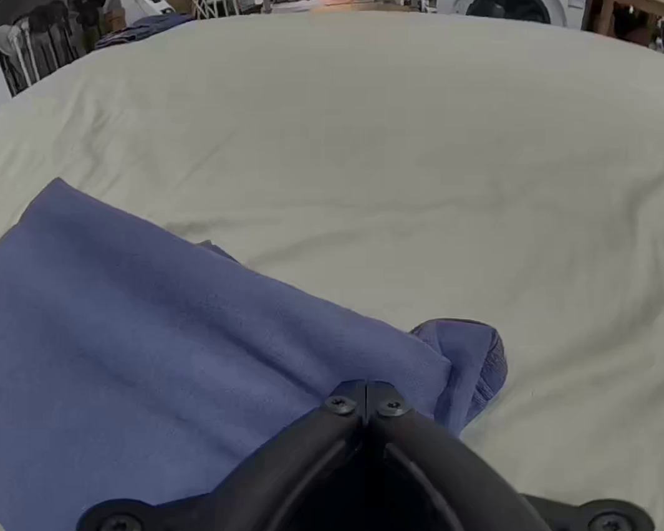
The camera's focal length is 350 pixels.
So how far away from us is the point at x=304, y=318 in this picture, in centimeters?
18.0 centimeters
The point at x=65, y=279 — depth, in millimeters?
161 millimeters
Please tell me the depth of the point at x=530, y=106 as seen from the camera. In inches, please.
10.8 inches
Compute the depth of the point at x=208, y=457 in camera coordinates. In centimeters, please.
16.1 centimeters
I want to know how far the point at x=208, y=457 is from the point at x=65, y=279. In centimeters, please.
12.0 centimeters
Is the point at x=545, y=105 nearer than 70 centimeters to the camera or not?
yes
